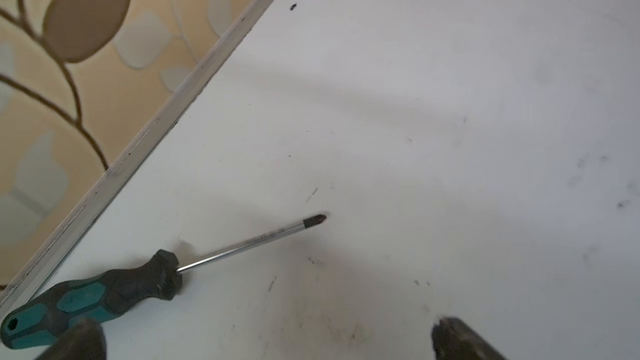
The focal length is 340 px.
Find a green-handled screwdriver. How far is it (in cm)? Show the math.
Pixel: (100, 299)
Opposite edges: (0, 333), (324, 214)
Size in the image = sqrt((324 - 0)^2 + (333 - 214)^2) = 345 px
True size ≈ 20.5 cm
Depth = focal length * true size / size in the image = 340 * 20.5 / 345 = 20.2 cm
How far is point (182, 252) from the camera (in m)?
0.232
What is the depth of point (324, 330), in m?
0.190
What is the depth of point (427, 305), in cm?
18.7
